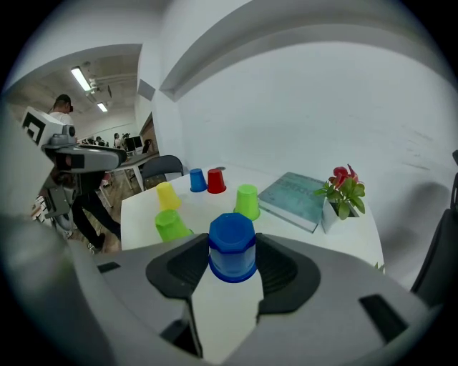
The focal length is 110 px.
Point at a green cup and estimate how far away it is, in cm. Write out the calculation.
Pixel: (247, 205)
Opposite edges: (236, 200), (257, 203)
Size in pixels = √((257 − 236)² + (203 − 200)²) = 21 px
Real size ≈ 5.1 cm
Distance from the camera = focal length × real size ÷ size in pixels = 110 × 5.1 ÷ 21 = 26.7 cm
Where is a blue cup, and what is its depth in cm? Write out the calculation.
Pixel: (197, 181)
Opposite edges: (197, 168), (199, 191)
Size in pixels = √((199 − 197)² + (191 − 168)²) = 23 px
Real size ≈ 8.6 cm
Distance from the camera = focal length × real size ÷ size in pixels = 110 × 8.6 ÷ 23 = 41.1 cm
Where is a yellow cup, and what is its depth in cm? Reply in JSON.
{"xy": [169, 200], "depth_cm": 30.0}
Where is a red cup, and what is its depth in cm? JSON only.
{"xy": [215, 179], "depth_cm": 37.4}
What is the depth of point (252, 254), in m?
0.096
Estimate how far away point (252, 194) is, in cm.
24.3
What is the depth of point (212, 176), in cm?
36.9
